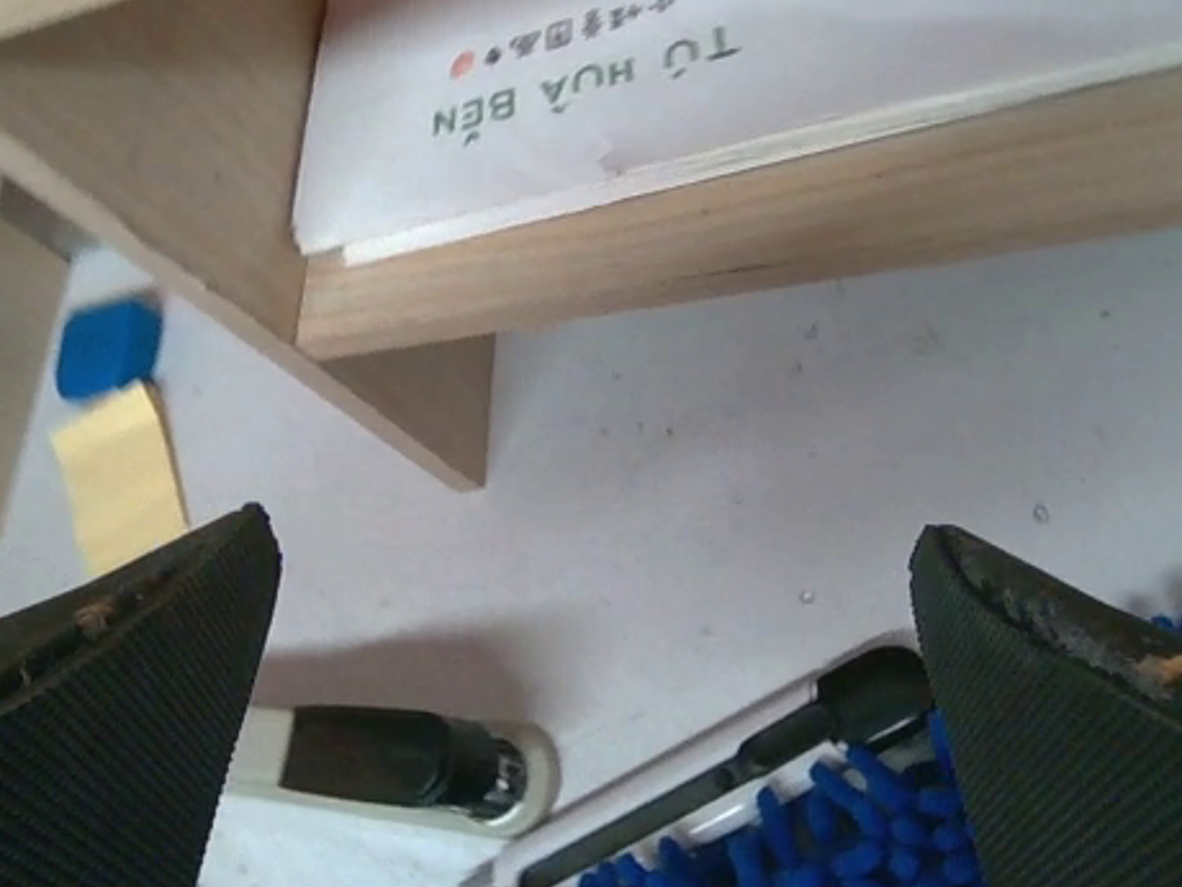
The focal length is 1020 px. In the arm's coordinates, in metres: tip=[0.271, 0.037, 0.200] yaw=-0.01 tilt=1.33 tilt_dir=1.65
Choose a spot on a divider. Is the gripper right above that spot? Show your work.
Divider: at (147, 114)
Going straight down, the gripper lands at: (801, 722)
Gap right in the picture ≈ -0.116 m
Gap up in the picture ≈ 0.118 m
Picture right, in the arm's axes = (cos(yaw), sin(yaw)) = (cos(-0.01), sin(-0.01)) = (1.000, -0.010)
Picture up, in the arm's axes = (-sin(yaw), cos(yaw)) = (0.010, 1.000)
Move = gap right × picture right + gap up × picture up = -0.116 × (1.000, -0.010) + 0.118 × (0.010, 1.000) = (-0.115, 0.119) m
Goal = tip + move = (0.271, 0.037) + (-0.115, 0.119) = (0.156, 0.156) m
Length of the move = √((-0.115)² + 0.119²) = 0.165 m
Lined up (within 0.02 m)? 0.165 ≥ 0.02, so no
